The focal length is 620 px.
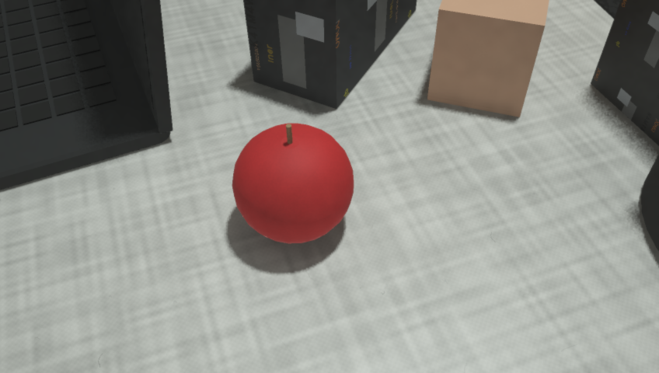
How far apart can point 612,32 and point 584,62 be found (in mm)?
48

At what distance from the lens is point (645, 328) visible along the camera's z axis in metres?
0.28

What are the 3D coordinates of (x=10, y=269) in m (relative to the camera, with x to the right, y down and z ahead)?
(-0.158, 0.041, 0.309)

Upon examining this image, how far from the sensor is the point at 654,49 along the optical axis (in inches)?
13.50

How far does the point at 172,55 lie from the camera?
1.407 feet

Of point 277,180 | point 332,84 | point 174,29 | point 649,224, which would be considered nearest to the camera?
point 277,180

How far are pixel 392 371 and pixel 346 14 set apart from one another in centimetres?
19.5

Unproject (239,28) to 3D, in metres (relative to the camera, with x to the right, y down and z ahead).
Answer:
(-0.065, -0.114, 0.450)

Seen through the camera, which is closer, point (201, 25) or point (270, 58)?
point (270, 58)

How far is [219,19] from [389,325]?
0.913 feet

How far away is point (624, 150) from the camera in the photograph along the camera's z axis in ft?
1.18

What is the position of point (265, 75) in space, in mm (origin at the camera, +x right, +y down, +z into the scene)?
(-41, -71, 397)

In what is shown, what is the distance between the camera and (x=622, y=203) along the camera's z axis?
1.088 ft

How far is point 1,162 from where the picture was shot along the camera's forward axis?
0.34 meters

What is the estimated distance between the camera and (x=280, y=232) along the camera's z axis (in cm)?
29.0

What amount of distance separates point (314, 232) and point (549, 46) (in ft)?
0.79

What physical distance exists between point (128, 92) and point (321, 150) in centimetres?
15.8

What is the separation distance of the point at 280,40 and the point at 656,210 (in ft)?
0.73

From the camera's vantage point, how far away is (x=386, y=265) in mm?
307

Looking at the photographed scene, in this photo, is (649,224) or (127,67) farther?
(127,67)

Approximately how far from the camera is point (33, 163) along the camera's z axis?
0.34 meters

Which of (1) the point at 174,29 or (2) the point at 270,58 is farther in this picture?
(1) the point at 174,29

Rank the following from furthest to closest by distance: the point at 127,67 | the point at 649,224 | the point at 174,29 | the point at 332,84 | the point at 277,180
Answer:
the point at 174,29 → the point at 127,67 → the point at 332,84 → the point at 649,224 → the point at 277,180
